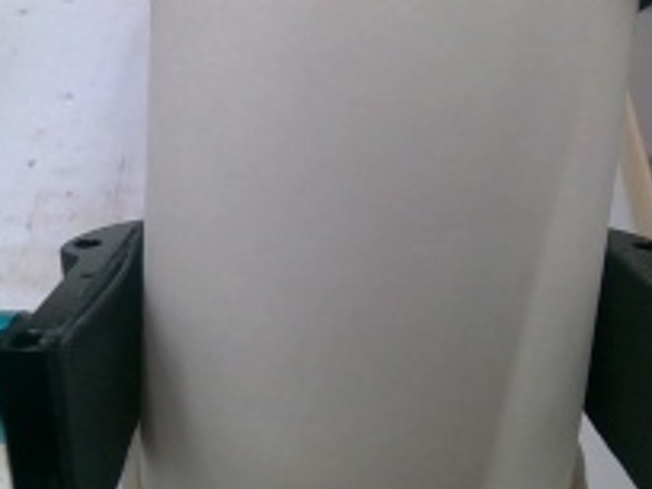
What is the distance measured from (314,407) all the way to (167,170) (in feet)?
0.106

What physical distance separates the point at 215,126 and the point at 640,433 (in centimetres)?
6.4

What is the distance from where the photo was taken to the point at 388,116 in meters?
0.070

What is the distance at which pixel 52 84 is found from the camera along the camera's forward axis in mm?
260

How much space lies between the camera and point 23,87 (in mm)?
260

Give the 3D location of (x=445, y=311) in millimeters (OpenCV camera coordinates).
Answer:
(13, 7, 75)

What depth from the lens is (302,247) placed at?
0.242 feet

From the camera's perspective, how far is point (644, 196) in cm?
22.1

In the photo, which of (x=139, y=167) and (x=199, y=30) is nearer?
(x=199, y=30)

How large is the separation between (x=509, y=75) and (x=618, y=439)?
52mm

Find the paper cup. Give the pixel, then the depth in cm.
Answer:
[372,231], 7.3 cm

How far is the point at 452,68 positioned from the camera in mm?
69

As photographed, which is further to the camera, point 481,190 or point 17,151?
point 17,151

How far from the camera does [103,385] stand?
0.081m

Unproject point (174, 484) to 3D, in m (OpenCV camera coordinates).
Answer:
(-0.020, 0.031, 0.088)

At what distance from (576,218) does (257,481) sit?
0.156ft

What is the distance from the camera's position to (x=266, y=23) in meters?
0.070
